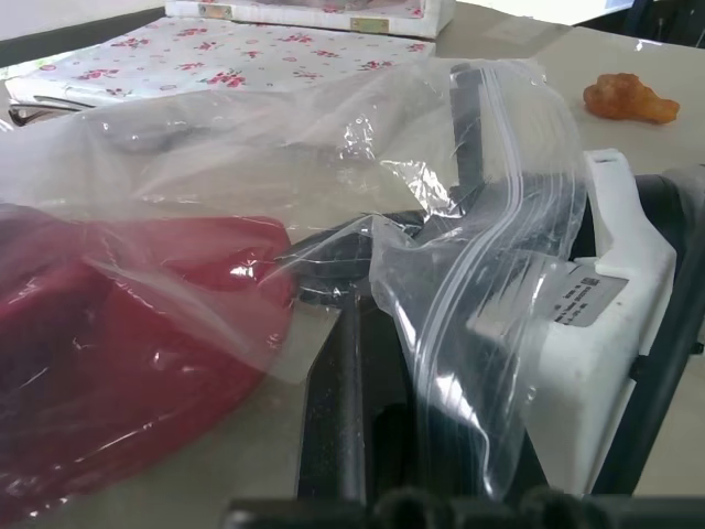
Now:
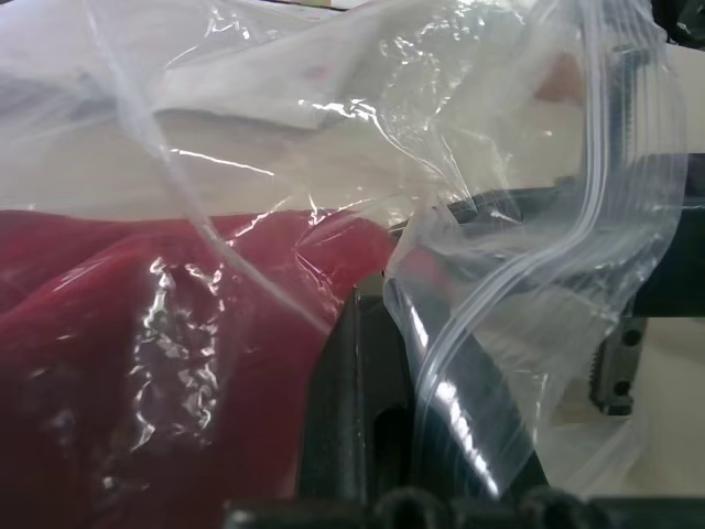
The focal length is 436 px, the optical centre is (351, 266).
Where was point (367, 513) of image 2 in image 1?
on the gripper
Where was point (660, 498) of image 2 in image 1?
on the gripper
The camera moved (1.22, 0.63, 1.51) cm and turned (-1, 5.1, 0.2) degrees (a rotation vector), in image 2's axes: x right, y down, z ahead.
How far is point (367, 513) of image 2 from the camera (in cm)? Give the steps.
Match in image 1: it moves with the camera, so can't triangulate
Estimated depth ~ 4.6 cm
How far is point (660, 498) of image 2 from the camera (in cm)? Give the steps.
Match in image 1: it moves with the camera, so can't triangulate
Estimated depth ~ 4.5 cm
